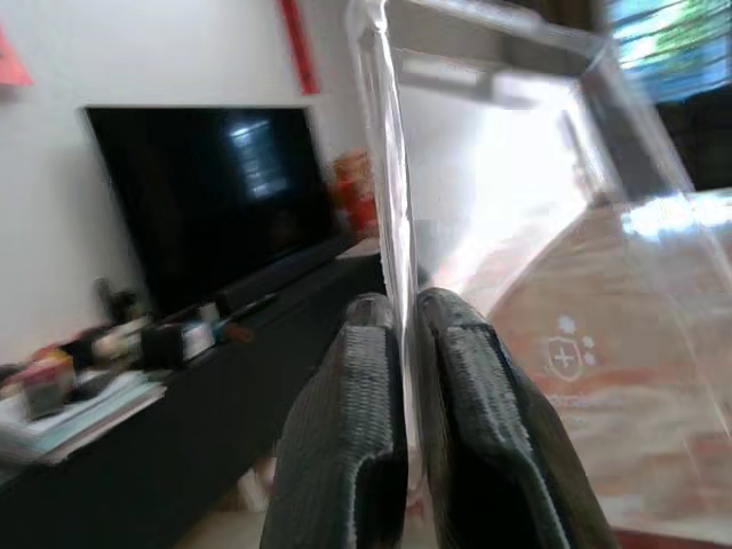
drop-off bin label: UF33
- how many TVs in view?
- There is one TV in view.
- the depth at the thin plastic wall near column 502, row 193 in centimeters? Round it. Spell it out.
- Fifteen centimetres
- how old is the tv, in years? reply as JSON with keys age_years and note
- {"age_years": null, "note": "can't tell the TV's age from a photo"}
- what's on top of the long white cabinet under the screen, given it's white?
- cabinet is black, not white; it holds the screen and some clutter
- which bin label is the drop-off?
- UF33
